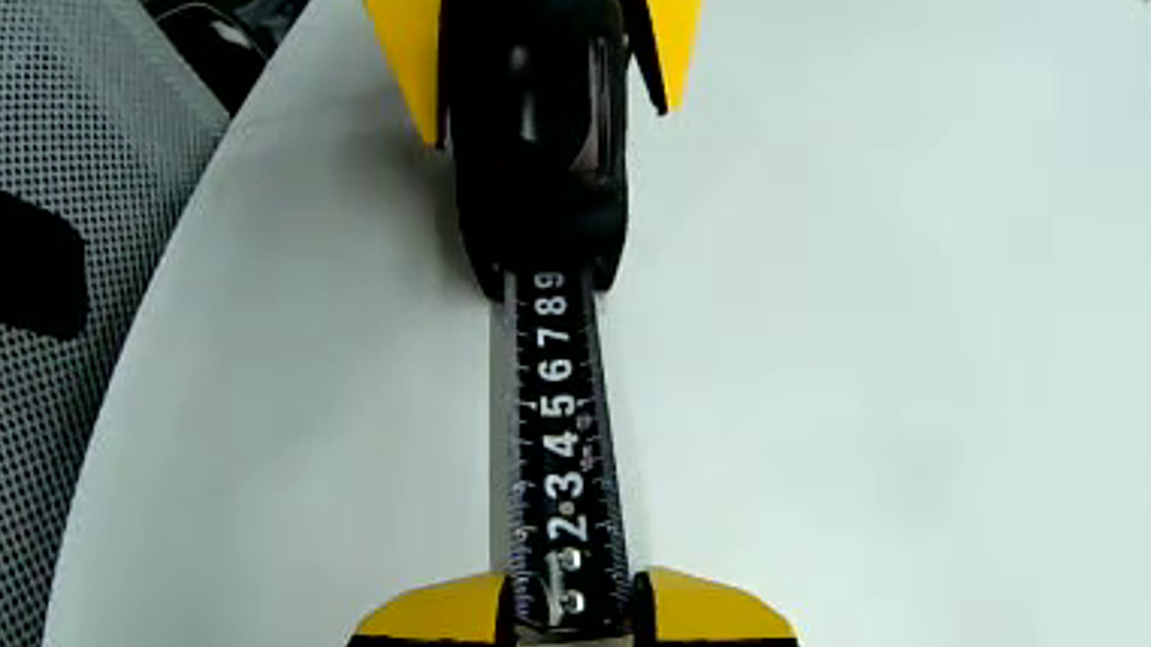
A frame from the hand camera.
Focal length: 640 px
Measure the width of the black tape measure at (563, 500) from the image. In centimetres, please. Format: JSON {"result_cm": 2.1}
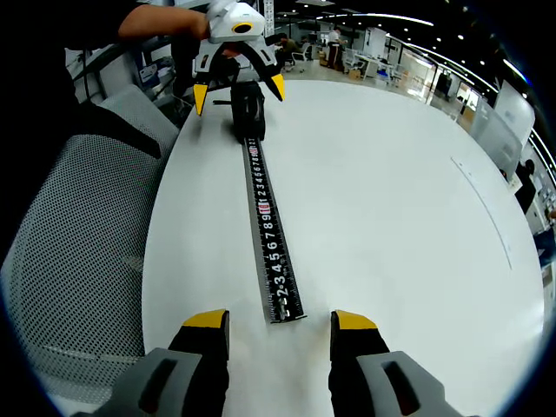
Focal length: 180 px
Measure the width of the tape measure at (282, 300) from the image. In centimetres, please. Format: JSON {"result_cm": 2.6}
